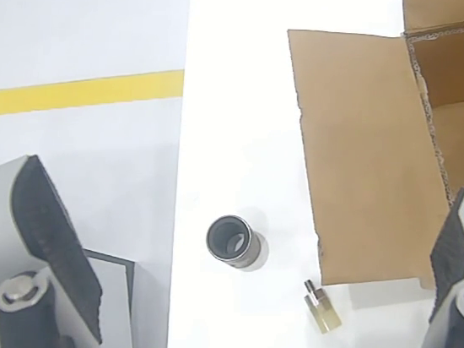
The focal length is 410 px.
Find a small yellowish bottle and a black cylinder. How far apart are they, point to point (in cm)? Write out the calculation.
Small yellowish bottle: pixel (323, 308), depth ≈ 46.6 cm
Black cylinder: pixel (234, 241), depth ≈ 44.8 cm
Offset in the image plane ≈ 13.0 cm
Depth offset = 46.6 - 44.8 = 1.8 cm
Straight-line distance = √(offset in the image plane² + depth offset²) = √(13.0² + 1.8²) = 13.1 cm
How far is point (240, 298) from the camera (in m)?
0.49
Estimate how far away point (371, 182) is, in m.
0.33
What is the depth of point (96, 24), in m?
1.45
